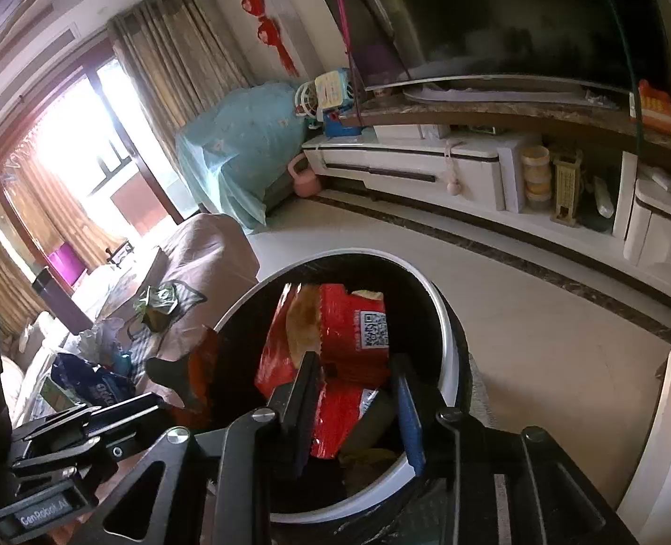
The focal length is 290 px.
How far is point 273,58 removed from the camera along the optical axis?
5.126 feet

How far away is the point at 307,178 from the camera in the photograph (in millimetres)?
1657

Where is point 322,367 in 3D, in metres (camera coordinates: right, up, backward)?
(-0.006, -0.040, -0.119)

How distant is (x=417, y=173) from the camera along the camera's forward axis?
995 mm

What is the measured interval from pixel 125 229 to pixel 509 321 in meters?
4.073

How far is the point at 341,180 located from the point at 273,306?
54.47 inches

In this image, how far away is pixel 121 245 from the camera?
305.7 cm

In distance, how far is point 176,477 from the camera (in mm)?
49

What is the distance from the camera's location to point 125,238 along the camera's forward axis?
3082mm

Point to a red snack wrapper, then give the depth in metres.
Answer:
(345,334), 0.123 metres

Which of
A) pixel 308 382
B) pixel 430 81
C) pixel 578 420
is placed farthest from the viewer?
pixel 430 81

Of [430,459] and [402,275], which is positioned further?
[402,275]

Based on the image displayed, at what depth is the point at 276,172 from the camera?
5.280ft

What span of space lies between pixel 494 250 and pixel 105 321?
3.318 feet

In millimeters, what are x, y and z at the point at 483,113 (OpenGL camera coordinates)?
(399, 445, -635)

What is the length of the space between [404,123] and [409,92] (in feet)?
0.816

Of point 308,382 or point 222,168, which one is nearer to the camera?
point 308,382

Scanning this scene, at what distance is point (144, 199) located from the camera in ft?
10.006
